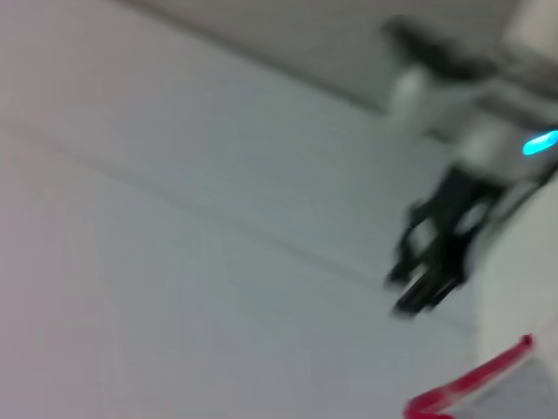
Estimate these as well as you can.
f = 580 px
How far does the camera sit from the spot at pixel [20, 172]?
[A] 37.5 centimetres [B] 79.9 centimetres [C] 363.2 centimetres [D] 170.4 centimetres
[B]
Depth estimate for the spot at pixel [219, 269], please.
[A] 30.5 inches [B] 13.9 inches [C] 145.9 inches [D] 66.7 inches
[A]
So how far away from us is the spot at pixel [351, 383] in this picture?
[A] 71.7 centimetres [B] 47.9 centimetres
[A]
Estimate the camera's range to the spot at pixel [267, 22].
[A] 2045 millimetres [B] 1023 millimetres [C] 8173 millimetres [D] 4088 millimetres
[B]
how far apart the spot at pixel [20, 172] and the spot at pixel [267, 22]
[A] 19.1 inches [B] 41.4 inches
[A]
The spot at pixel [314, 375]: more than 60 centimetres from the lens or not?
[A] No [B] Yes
[B]
